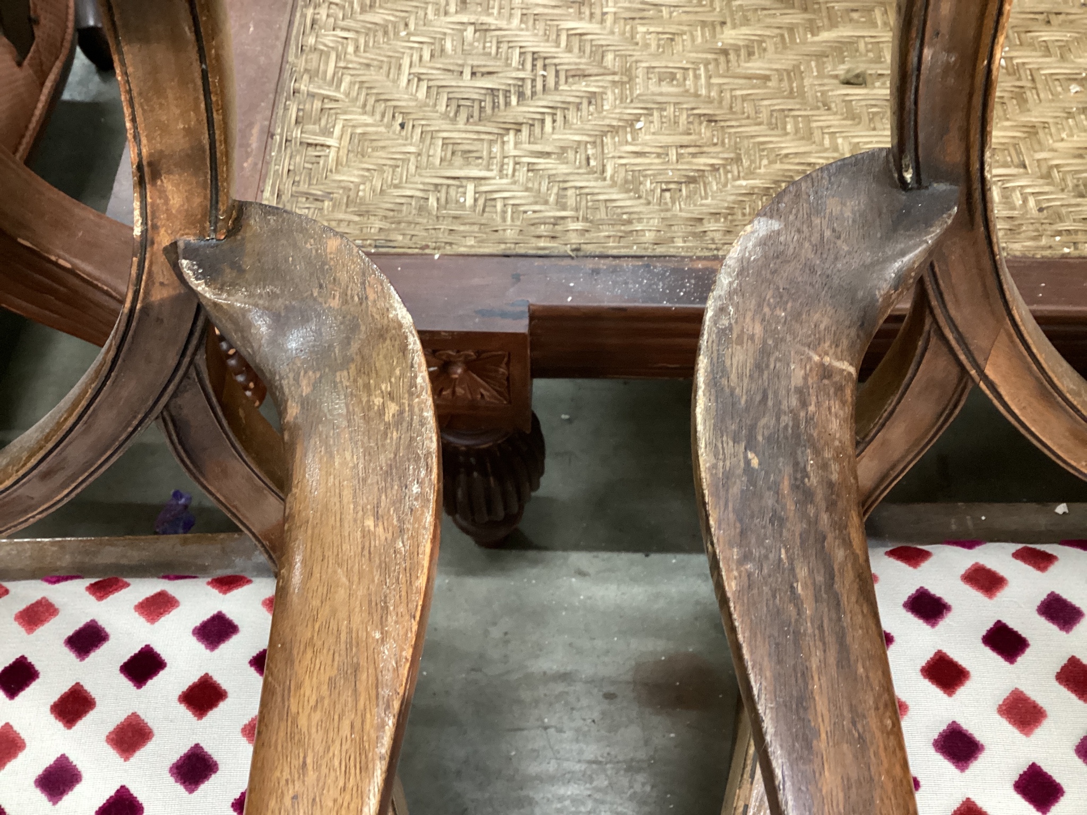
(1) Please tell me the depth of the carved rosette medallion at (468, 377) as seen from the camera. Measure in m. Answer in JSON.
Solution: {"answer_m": 1.21}
